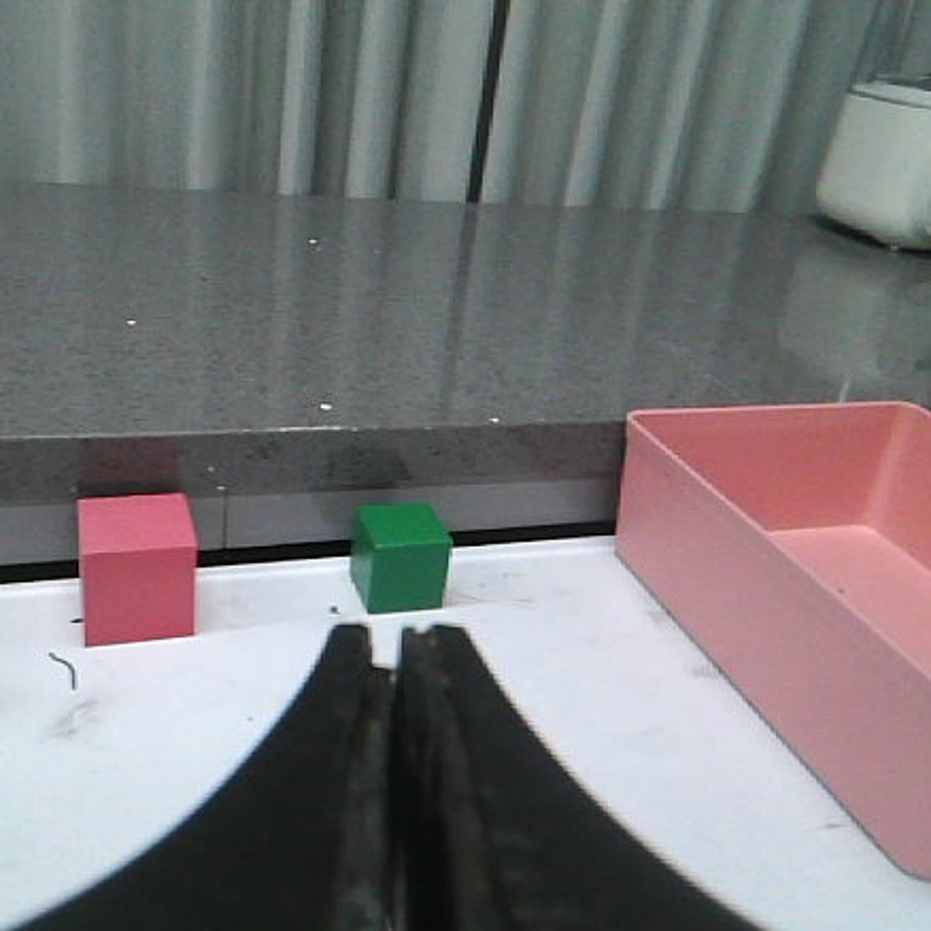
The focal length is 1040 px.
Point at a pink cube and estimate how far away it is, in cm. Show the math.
Position in the image: (137, 540)
Opposite edges: (134, 495), (143, 638)
Size in pixels = √((143 - 134)² + (638 - 495)²) = 143 px
Real size ≈ 8.0 cm
Depth = focal length × real size / size in pixels = 1040 × 8.0 / 143 = 58.2 cm
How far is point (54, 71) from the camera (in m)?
1.080
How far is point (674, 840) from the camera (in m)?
0.487
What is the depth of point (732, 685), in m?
0.595
